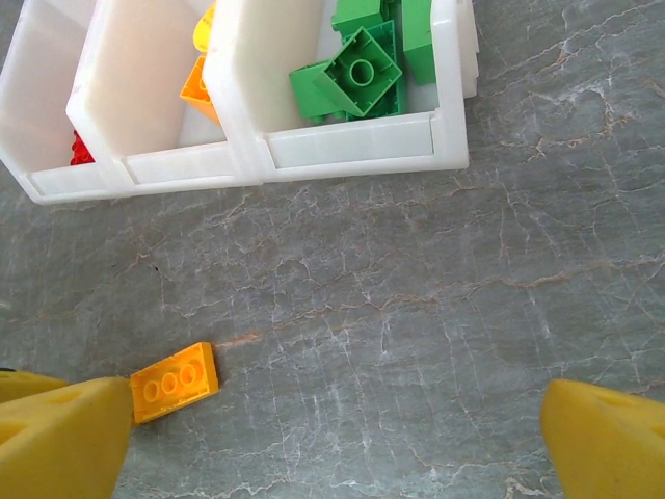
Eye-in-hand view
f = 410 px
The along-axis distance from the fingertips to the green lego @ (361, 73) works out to 6 inches.
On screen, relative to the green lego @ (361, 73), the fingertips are lower.
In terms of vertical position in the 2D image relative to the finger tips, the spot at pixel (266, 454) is further down.
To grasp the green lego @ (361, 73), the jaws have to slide right.
